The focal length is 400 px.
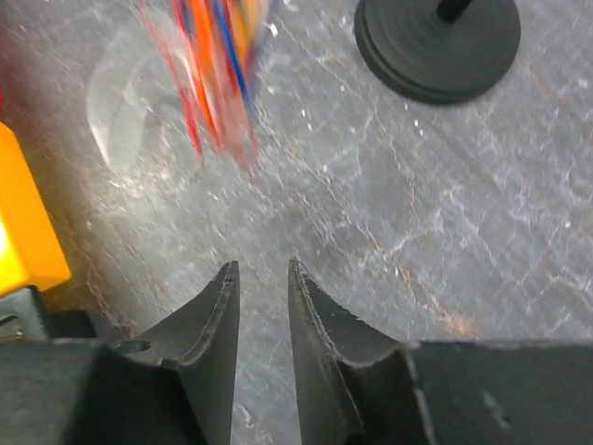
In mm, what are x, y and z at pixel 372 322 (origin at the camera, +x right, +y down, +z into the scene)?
(47, 61, 250)

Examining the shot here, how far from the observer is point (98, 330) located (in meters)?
0.23

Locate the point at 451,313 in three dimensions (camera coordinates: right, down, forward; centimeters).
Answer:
(9.7, 5.7, 25.8)

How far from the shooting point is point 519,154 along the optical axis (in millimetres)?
286

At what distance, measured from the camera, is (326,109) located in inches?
10.68

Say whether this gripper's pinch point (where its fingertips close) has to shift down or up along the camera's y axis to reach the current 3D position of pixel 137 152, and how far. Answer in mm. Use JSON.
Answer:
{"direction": "up", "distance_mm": 62}

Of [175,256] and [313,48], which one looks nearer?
[175,256]

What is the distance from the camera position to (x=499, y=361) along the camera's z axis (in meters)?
0.03

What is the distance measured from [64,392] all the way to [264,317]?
0.21 metres

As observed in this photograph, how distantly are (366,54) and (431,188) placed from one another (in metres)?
0.10

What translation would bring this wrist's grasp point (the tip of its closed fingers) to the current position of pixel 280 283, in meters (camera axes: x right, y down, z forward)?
(0.002, 0.020, 0.097)

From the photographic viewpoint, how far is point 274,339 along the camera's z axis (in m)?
0.24

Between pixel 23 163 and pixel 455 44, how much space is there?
0.28 meters

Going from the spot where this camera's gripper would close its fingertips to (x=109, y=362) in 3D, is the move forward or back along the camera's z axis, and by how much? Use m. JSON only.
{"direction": "back", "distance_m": 0.115}

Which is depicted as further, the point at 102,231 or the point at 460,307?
the point at 460,307

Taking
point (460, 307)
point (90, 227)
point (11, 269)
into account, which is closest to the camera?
point (11, 269)

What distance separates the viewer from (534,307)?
267 mm

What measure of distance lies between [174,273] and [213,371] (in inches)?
6.91

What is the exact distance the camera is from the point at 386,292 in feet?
0.84

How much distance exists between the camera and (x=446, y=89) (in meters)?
0.27

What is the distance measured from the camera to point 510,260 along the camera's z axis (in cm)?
27.1

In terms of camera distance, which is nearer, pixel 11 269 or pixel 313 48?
pixel 11 269

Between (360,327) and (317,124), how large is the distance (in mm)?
201

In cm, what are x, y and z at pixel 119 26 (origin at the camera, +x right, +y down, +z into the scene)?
(-12.0, -13.3, 26.1)

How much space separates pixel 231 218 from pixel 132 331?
0.293 feet

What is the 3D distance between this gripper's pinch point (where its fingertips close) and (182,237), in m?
0.11

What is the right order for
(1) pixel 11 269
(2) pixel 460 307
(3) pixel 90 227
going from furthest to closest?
1. (2) pixel 460 307
2. (3) pixel 90 227
3. (1) pixel 11 269
